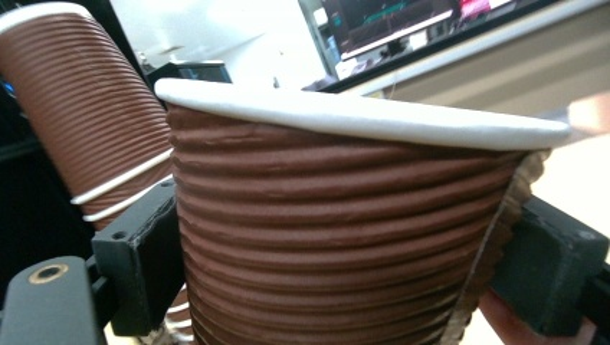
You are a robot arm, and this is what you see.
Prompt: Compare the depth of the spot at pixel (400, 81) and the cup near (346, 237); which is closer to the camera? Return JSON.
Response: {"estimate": "cup near (346, 237)"}

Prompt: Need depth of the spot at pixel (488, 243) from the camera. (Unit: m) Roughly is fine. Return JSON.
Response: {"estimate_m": 0.07}

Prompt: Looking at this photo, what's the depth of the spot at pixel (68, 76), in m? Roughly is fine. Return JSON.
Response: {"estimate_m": 0.19}

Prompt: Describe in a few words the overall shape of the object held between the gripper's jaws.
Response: A tapered, ridged cylinder

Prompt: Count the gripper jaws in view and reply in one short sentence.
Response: There are two gripper jaws in view.

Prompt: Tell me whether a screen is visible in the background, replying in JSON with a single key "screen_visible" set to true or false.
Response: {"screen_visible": true}

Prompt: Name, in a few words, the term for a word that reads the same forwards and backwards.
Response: A palindrome

